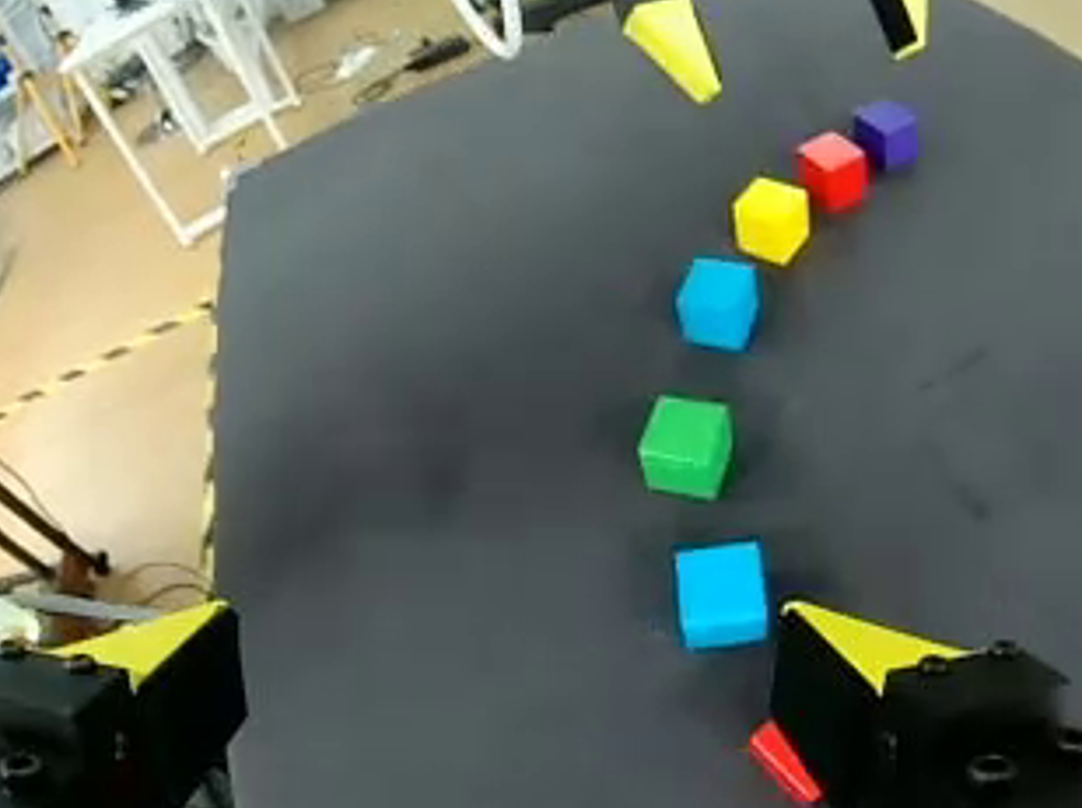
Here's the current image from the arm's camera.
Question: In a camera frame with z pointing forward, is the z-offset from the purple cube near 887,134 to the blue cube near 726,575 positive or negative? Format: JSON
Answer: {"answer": "negative"}

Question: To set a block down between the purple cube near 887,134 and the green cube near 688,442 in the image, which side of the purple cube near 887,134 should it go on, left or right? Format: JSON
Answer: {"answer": "left"}

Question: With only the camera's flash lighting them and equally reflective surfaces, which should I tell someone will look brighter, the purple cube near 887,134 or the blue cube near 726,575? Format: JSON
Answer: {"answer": "the blue cube"}

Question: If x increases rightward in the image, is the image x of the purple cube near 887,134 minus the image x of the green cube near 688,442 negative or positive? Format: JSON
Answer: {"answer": "positive"}

